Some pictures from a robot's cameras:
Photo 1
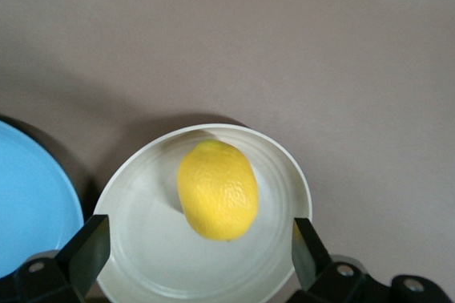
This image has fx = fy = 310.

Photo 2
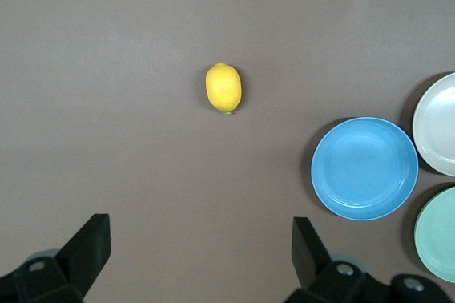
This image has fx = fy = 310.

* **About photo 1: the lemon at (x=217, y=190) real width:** 62 millimeters
